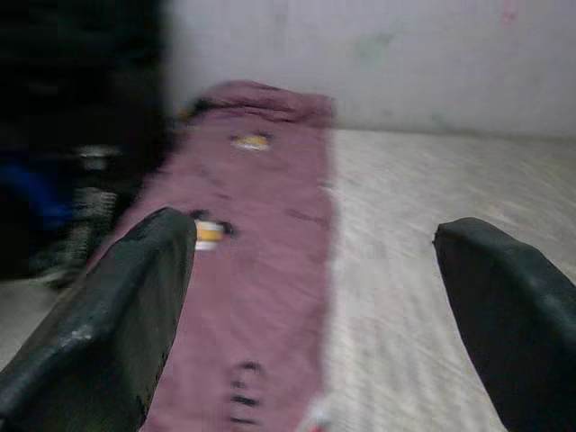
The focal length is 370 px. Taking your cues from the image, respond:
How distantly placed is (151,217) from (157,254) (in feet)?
0.058

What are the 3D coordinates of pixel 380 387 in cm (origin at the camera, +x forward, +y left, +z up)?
(48.9, -12.0, -23.5)

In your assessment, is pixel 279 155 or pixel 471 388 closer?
pixel 471 388

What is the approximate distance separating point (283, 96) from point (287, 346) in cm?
92.9

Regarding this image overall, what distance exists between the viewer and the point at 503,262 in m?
0.073

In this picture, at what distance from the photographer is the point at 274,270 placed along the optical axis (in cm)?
63.2

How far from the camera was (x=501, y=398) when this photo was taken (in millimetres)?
74

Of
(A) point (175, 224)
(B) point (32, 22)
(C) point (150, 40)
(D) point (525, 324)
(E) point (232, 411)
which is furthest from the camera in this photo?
(C) point (150, 40)

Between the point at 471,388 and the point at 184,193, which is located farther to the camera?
the point at 184,193

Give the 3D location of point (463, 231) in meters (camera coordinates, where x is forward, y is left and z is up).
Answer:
(0.091, -0.043, -0.005)

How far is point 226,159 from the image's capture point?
992 mm

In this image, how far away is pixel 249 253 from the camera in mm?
676

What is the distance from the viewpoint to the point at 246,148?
1061mm

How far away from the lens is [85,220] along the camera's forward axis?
1051 mm

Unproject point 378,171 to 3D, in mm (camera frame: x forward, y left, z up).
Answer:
(1044, -251, 116)

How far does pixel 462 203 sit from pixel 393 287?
38.5 cm

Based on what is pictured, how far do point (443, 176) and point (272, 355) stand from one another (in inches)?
30.32

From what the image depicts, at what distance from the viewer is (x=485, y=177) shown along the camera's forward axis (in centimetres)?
104.0

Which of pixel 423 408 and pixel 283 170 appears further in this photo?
pixel 283 170

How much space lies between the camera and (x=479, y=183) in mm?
1004

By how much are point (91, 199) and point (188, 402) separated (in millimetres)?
801

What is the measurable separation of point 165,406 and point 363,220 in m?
0.550

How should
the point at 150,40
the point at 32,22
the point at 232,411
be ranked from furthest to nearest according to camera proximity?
the point at 150,40, the point at 32,22, the point at 232,411
